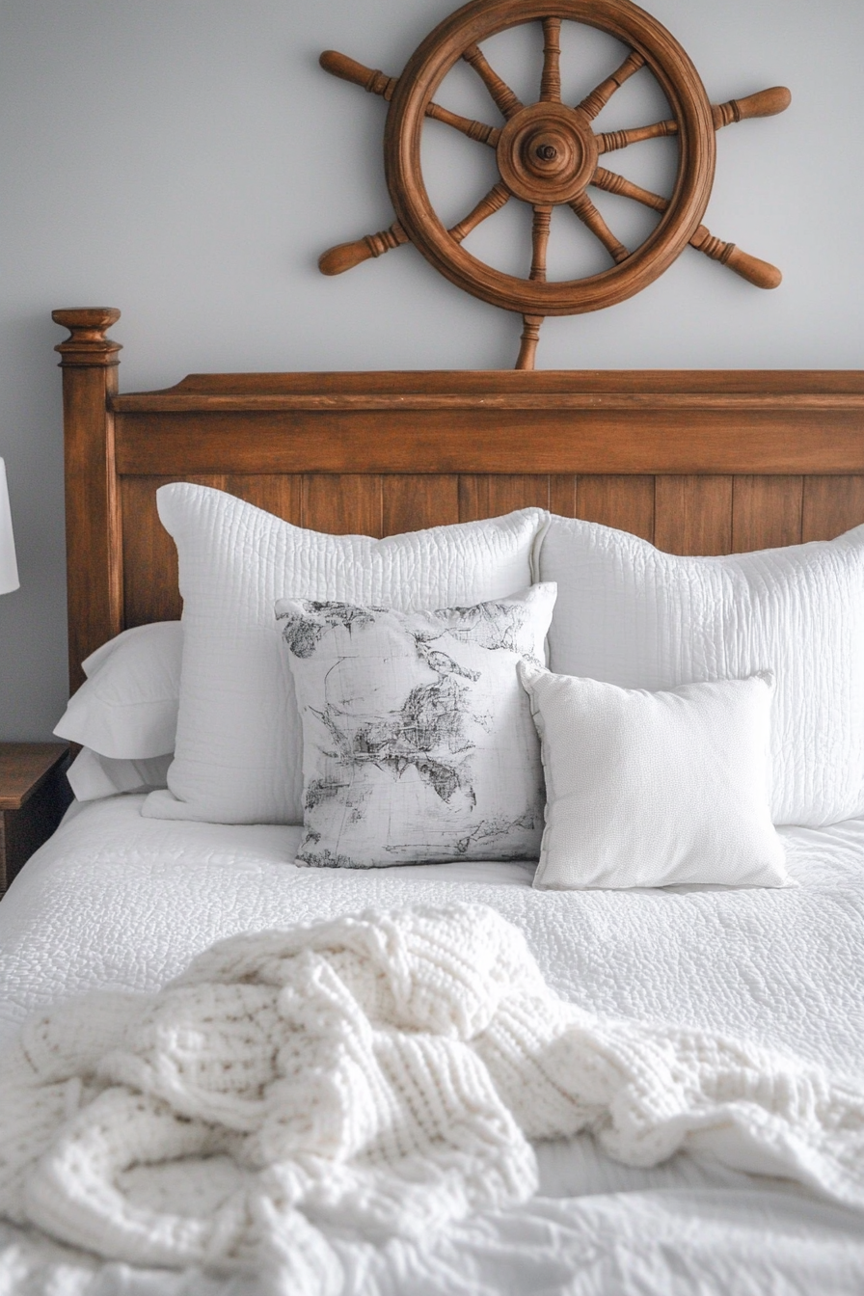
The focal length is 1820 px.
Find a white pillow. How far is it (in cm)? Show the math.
Location: (248, 634)
Endpoints: (147, 801), (539, 509)
Size in pixels = sqrt((539 - 147)**2 + (801 - 509)**2) = 489 px
Actual size ~ 82.4 cm
Distance from the camera = focal length * actual size / size in pixels = 1820 * 82.4 / 489 = 306.7 cm
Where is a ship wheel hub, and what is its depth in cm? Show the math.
Location: (547, 153)
Endpoints: (528, 201), (565, 105)
Size in pixels = sqrt((565 - 528)**2 + (201 - 105)**2) = 103 px
Actual size ~ 19.3 cm
Distance from the camera = focal length * actual size / size in pixels = 1820 * 19.3 / 103 = 341.0 cm
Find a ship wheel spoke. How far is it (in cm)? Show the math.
Location: (719, 117)
Endpoints: (597, 146), (789, 96)
Size in pixels = sqrt((789 - 597)**2 + (146 - 96)**2) = 198 px
Actual size ~ 37.2 cm
Distance from the camera = focal length * actual size / size in pixels = 1820 * 37.2 / 198 = 341.9 cm
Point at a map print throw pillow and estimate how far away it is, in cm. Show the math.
Location: (418, 730)
Endpoints: (416, 613), (418, 862)
Size in pixels = sqrt((418 - 416)**2 + (862 - 613)**2) = 249 px
Actual size ~ 39.4 cm
Distance from the camera = focal length * actual size / size in pixels = 1820 * 39.4 / 249 = 288.0 cm
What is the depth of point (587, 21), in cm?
340.6
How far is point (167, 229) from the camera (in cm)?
347.7
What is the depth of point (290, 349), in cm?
350.8
